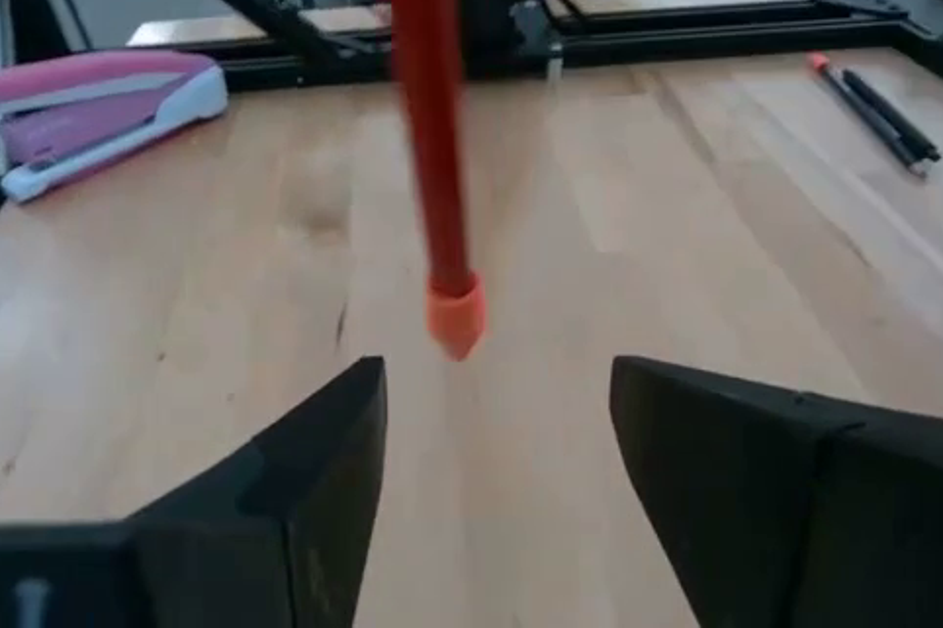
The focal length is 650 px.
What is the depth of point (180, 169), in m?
0.445
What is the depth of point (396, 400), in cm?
29.2
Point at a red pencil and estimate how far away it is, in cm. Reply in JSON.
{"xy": [417, 63], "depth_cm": 7.2}
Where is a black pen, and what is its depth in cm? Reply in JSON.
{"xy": [820, 63], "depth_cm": 53.1}
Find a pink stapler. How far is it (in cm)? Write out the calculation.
Pixel: (87, 106)
Opposite edges: (0, 137), (225, 92)
Apparent span = √((225 - 0)² + (137 - 92)²) = 229 px
Real span ≈ 15.1 cm
Depth = focal length · real span / apparent span = 650 · 15.1 / 229 = 42.9 cm
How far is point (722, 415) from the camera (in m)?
0.080
